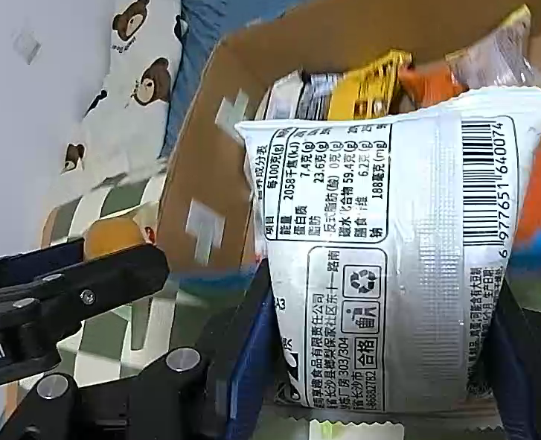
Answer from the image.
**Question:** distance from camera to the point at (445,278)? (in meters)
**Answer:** 0.086

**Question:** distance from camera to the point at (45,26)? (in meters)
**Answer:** 1.287

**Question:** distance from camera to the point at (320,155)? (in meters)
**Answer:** 0.098

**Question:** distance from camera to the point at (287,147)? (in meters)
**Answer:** 0.102

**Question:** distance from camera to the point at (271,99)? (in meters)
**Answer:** 0.439

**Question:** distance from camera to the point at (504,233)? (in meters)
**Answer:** 0.082

